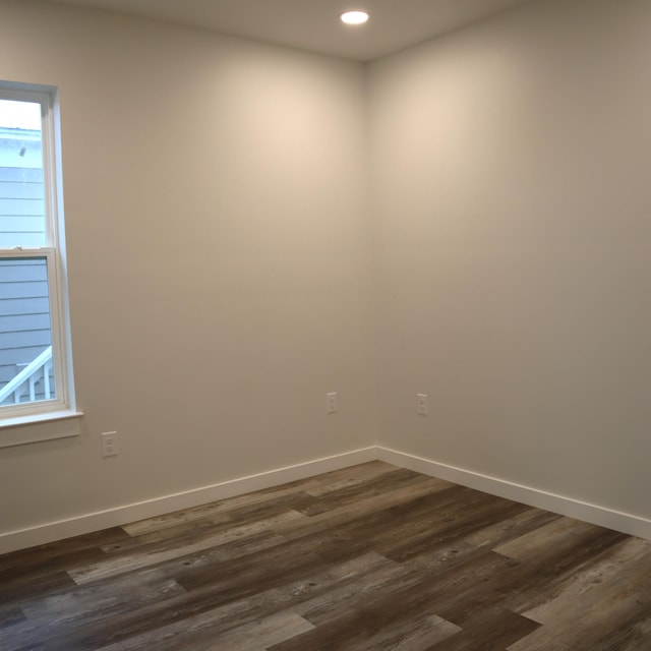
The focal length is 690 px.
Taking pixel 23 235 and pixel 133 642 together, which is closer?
pixel 133 642

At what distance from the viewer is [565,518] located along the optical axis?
3285 mm

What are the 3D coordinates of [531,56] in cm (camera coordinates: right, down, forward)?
(98, -128, 329)

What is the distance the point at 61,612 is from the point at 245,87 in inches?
105

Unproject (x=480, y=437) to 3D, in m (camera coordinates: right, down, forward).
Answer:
(0.83, 0.60, 3.73)

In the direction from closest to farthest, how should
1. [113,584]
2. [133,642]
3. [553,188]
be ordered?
1. [133,642]
2. [113,584]
3. [553,188]

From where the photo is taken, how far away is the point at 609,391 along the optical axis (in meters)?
3.11

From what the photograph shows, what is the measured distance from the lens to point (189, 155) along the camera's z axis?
3.54 metres

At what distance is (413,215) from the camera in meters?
3.98

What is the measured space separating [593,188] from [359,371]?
1779 millimetres

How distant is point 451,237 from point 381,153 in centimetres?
75

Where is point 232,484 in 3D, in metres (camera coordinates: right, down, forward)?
(-0.50, 0.86, 3.75)

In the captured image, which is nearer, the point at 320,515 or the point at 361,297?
the point at 320,515

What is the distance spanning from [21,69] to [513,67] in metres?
2.27

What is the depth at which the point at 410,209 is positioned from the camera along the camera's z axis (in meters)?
4.00

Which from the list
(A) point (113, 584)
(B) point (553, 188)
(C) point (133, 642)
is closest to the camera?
(C) point (133, 642)

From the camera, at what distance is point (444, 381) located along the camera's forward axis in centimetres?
391

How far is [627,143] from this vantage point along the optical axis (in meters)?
2.96

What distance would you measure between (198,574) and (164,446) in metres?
0.86

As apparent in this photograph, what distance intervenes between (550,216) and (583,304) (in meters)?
0.45

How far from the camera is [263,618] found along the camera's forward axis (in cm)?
246

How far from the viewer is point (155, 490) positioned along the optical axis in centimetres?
350

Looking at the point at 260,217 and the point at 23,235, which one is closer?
the point at 23,235
